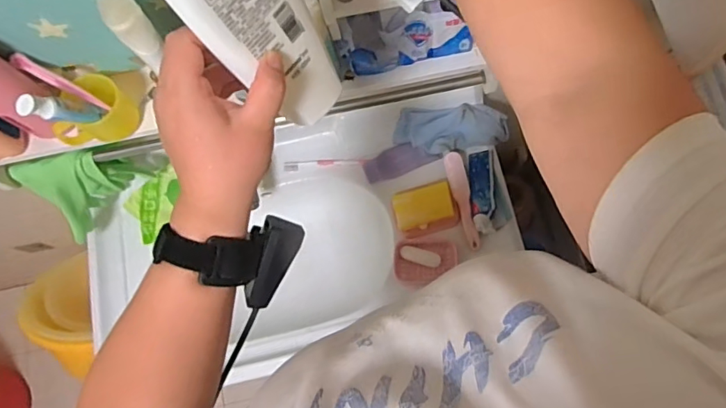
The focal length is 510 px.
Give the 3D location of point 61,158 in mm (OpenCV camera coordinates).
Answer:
(-464, -72, 855)

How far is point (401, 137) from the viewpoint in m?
1.048

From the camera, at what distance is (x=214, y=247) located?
0.360 m

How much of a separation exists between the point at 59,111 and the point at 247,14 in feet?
1.443

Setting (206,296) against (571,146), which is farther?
(206,296)

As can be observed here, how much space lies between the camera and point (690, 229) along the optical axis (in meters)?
0.200

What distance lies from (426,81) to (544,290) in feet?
1.790

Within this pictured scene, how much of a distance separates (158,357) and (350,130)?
2.552ft

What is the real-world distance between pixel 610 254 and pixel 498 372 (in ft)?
0.262

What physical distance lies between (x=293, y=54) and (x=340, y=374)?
0.722 ft

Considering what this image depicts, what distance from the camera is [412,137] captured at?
3.356 feet

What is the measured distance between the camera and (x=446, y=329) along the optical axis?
29.3 cm

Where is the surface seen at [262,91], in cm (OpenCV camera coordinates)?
(-6.5, -7.5, 34.7)

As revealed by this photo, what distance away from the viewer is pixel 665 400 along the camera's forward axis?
179mm

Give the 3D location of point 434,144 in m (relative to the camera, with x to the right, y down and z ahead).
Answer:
(0.149, -0.122, 1.022)

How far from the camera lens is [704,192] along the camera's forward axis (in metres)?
0.203

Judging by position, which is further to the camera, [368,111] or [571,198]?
[368,111]

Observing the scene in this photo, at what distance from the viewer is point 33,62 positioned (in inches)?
26.70

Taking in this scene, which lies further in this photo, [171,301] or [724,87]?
[724,87]

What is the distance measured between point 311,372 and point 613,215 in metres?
0.196

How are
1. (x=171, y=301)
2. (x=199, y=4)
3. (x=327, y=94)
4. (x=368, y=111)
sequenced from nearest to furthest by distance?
(x=199, y=4), (x=171, y=301), (x=327, y=94), (x=368, y=111)

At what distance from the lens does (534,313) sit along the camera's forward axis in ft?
0.826

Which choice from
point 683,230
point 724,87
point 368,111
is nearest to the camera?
point 683,230
